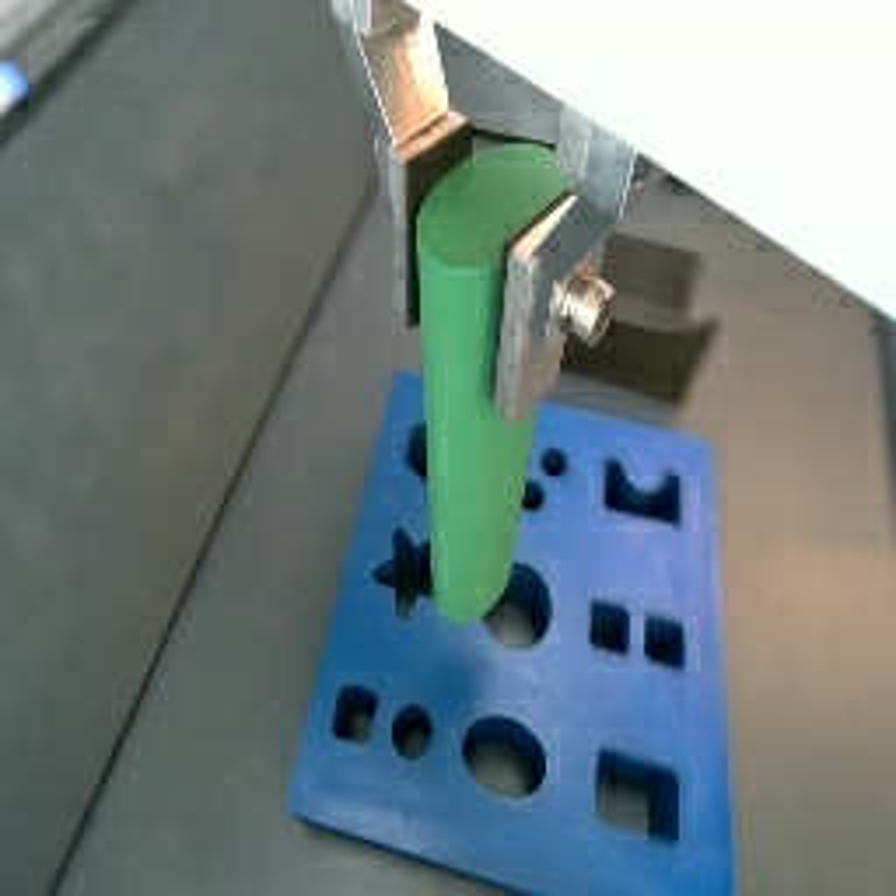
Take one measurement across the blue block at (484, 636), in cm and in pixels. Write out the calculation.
Physical span ≈ 22.5 cm
Edge pixels: (338, 604), (721, 689)
Span in the image = sqrt((721 - 338)^2 + (689 - 604)^2) = 392 px
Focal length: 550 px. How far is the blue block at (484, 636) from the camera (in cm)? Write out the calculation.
Depth = focal length * physical span / span in the image = 550 * 22.5 / 392 = 31.6 cm
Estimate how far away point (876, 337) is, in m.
0.485
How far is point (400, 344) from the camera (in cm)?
48.5
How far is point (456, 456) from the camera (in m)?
0.167
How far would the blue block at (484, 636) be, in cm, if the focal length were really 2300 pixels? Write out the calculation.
Depth = focal length * physical span / span in the image = 2300 * 22.5 / 392 = 132.0 cm
